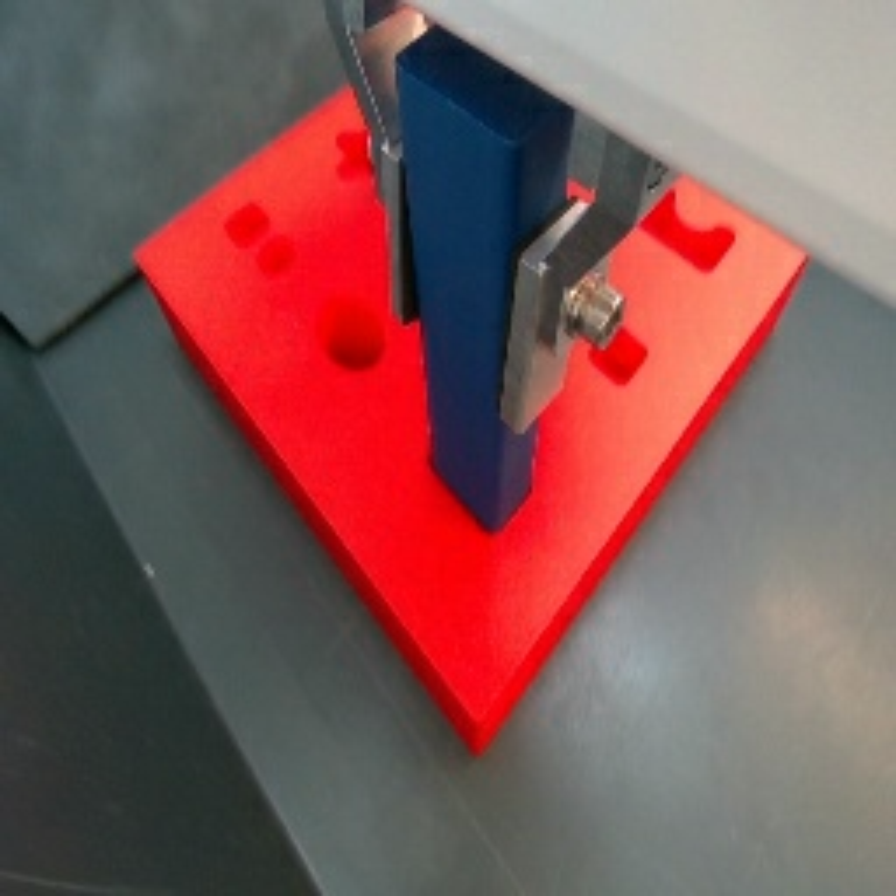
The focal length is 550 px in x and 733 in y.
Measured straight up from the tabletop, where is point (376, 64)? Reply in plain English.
Its height is 15.7 centimeters.
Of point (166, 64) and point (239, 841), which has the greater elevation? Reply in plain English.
It's point (166, 64).
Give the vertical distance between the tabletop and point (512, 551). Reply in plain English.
It's 4.8 centimeters up.
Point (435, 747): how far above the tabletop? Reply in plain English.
It's 0.0 centimeters up.
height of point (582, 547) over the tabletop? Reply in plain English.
Its height is 4.8 centimeters.
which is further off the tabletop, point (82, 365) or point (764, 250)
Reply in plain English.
It's point (764, 250).
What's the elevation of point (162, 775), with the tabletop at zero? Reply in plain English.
Its height is 4.2 centimeters.
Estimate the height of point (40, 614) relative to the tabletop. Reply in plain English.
It's 6.0 centimeters up.
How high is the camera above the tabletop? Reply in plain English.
It's 22.5 centimeters up.
